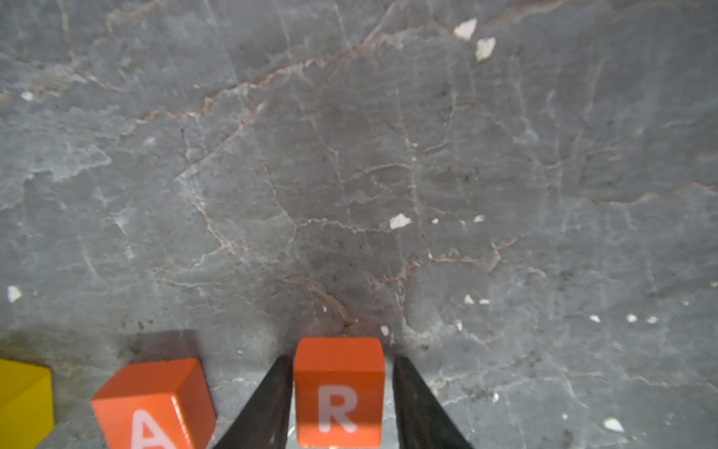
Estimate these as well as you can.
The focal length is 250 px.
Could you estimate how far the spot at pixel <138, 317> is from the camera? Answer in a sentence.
Relative to the camera, the spot at pixel <138, 317> sits at a depth of 9.0 cm.
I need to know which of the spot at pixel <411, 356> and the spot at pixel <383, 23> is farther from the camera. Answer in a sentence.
Between the spot at pixel <411, 356> and the spot at pixel <383, 23>, the more distant from the lens is the spot at pixel <411, 356>.
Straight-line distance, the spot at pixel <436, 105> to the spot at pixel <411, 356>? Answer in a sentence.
The distance from the spot at pixel <436, 105> to the spot at pixel <411, 356> is 8.1 cm.
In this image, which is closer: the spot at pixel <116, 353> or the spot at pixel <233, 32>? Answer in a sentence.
The nearer to the camera, of the spot at pixel <116, 353> and the spot at pixel <233, 32>, is the spot at pixel <233, 32>.
